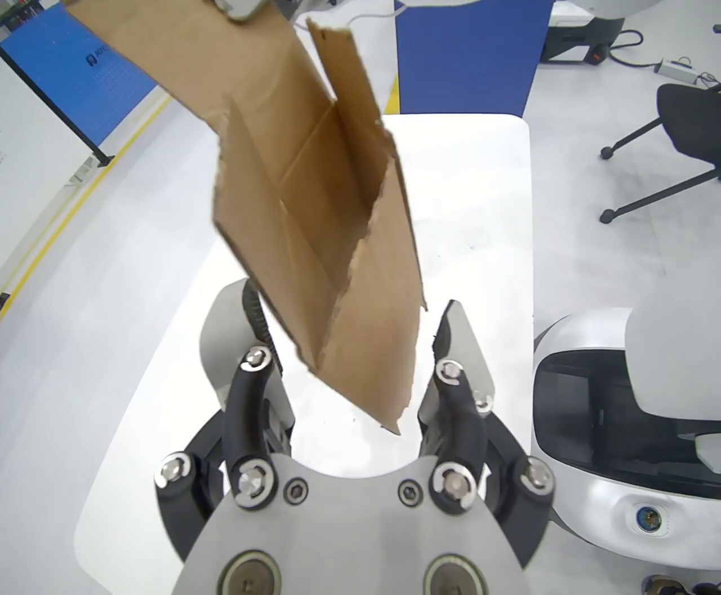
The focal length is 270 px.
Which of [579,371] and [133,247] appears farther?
[133,247]

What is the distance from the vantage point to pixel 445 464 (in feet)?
0.206

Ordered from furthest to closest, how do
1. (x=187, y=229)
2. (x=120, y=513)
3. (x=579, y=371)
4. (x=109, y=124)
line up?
(x=109, y=124)
(x=187, y=229)
(x=579, y=371)
(x=120, y=513)

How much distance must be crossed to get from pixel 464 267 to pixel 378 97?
6.772 feet

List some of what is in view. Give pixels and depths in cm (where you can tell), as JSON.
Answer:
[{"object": "blue panel", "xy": [469, 57], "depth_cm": 113.6}, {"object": "office chair", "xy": [695, 124]}]

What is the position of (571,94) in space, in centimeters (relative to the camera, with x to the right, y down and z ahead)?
(137.7, -131.5, 154.4)

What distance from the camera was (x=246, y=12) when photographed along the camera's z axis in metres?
0.090

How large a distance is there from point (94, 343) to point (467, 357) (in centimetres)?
188.7

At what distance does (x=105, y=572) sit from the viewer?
318 millimetres

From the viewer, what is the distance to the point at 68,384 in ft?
4.147

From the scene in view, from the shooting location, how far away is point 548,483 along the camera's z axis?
0.221 ft

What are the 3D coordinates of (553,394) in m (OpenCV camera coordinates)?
(0.548, 0.241, 0.704)

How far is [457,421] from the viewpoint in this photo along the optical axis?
75 millimetres

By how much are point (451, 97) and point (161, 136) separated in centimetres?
237.8

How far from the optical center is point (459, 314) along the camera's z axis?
0.370 feet

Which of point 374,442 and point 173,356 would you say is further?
point 173,356

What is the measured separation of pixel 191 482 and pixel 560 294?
129.9 centimetres

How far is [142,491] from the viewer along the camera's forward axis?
36.5 cm
